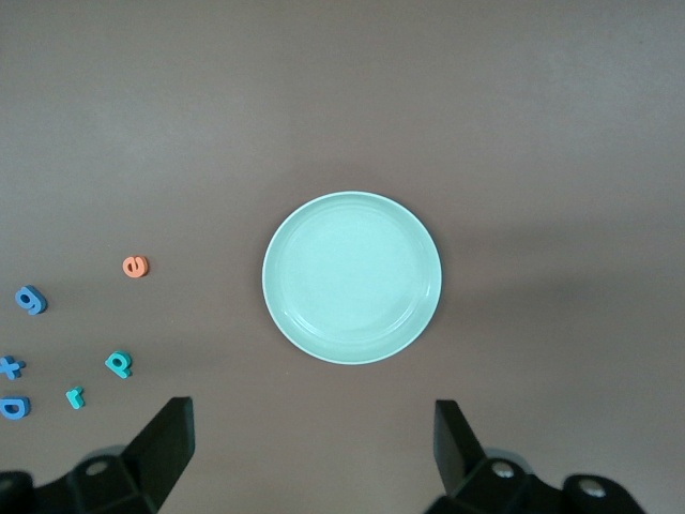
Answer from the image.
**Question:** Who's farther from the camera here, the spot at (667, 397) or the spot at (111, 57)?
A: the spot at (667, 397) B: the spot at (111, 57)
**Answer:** A

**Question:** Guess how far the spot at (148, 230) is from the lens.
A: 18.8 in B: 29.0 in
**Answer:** A

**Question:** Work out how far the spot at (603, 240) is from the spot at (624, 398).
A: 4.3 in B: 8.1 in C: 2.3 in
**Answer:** B

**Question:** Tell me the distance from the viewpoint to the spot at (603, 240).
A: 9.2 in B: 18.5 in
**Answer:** B

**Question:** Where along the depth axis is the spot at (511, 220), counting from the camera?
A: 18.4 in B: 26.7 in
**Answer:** A

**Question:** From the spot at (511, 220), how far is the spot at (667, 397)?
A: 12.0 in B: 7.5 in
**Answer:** A

